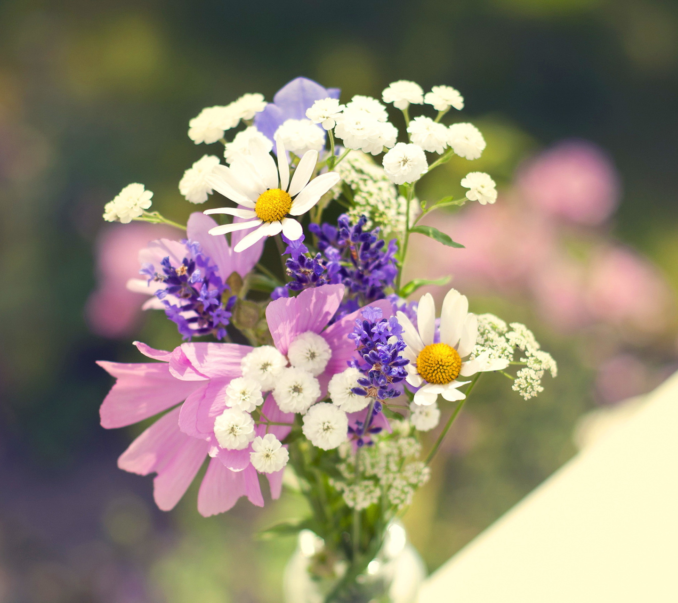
### The bouquet of wildflowers less wide than 7 centimetres?
No

### From where this photo was taken, how far away is the bouquet of wildflowers? No need to be exact.
Approx. 28 centimetres

### Before I do anything, I need to know how wide the white daisy at (268, 192) is. No need to be exact.
Approx. 4 centimetres

